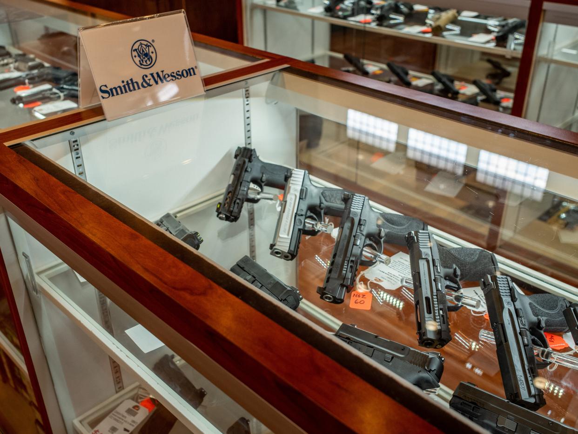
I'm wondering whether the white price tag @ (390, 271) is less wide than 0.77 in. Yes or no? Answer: no
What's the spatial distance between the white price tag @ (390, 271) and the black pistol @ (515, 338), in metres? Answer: roughly 0.202 m
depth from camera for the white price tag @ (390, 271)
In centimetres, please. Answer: roughly 110.5 cm
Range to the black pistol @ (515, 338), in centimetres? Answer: roughly 96.7 cm
